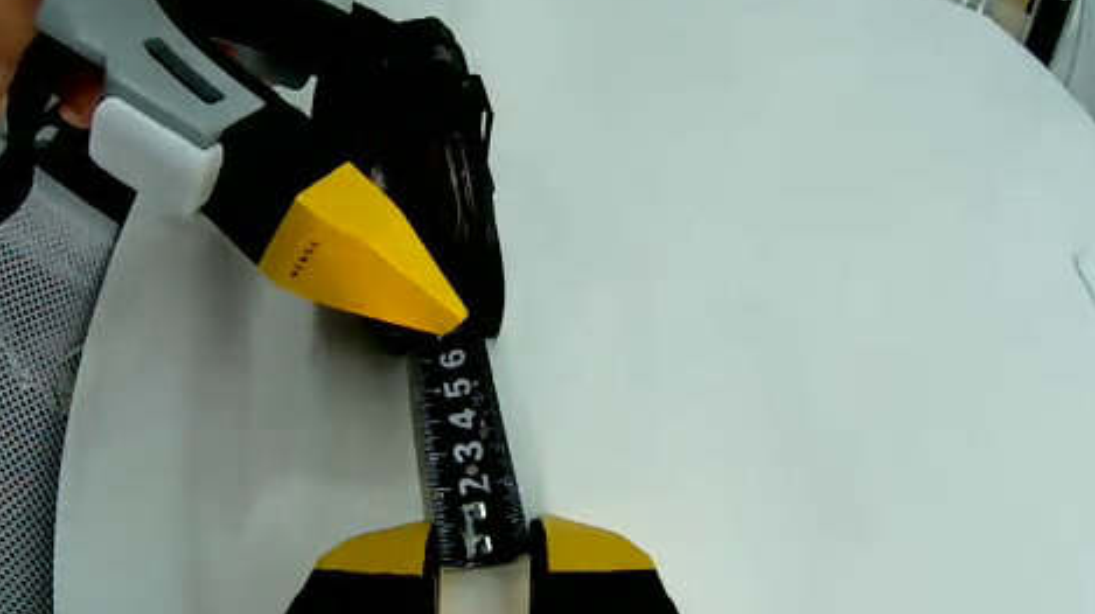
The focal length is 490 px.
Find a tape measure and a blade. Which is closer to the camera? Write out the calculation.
Tape measure: pixel (447, 148), depth ≈ 13.8 cm
Blade: pixel (461, 454), depth ≈ 11.6 cm
Depths: 11.6 < 13.8
Answer: blade
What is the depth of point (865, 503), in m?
0.108
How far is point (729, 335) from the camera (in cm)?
14.9
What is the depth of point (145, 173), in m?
0.093
